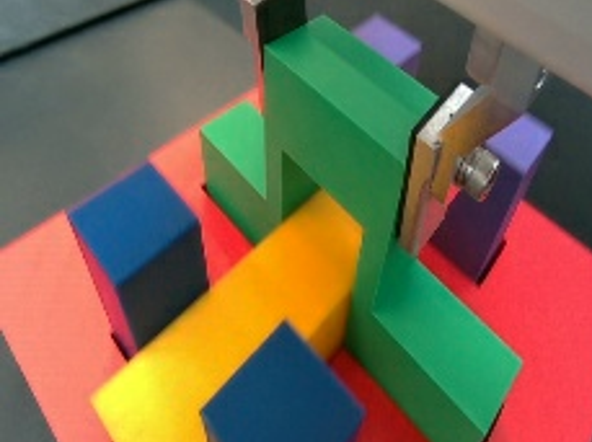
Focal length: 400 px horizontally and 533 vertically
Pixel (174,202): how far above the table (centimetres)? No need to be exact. about 11 centimetres
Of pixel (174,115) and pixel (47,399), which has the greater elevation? pixel (47,399)
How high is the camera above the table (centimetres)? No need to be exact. about 21 centimetres
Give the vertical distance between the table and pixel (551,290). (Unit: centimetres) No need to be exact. about 5 centimetres
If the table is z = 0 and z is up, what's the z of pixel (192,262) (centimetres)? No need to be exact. about 9 centimetres
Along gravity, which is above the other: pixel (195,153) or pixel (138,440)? pixel (138,440)
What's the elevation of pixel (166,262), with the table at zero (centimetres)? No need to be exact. about 10 centimetres
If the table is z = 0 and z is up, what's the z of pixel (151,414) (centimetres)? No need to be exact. about 8 centimetres
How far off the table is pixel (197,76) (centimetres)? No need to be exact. about 0 centimetres
